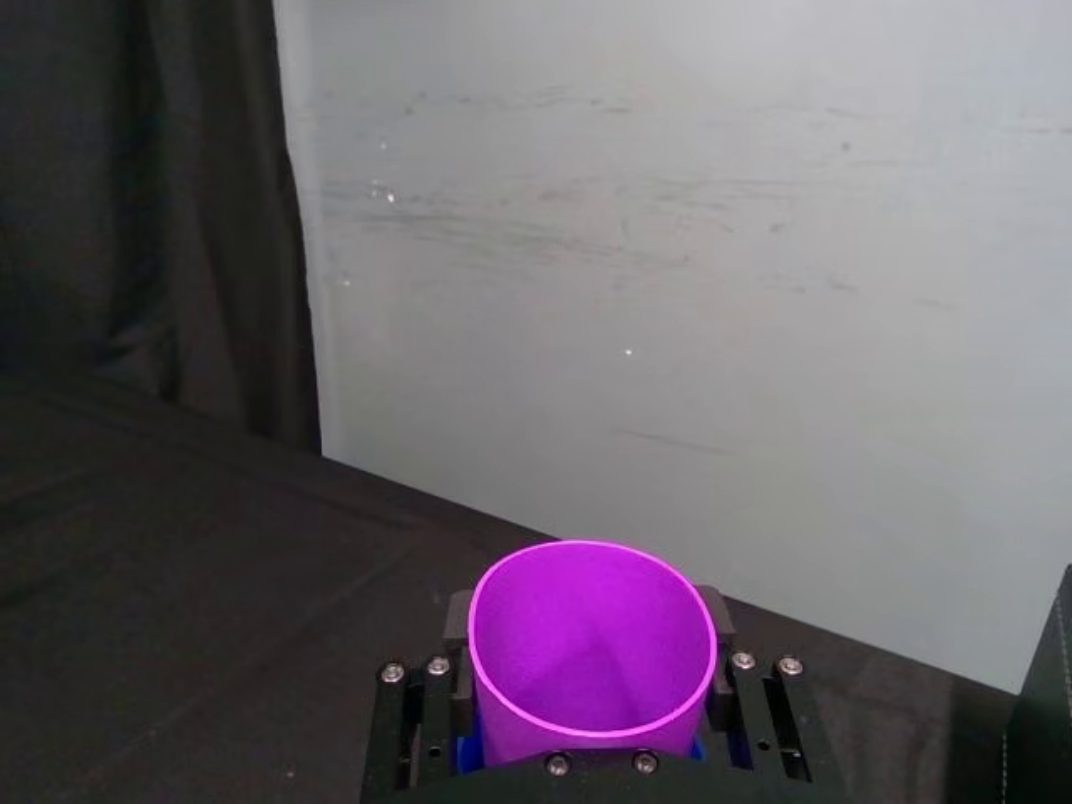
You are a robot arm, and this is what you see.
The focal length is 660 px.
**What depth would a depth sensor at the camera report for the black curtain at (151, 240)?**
0.763 m.

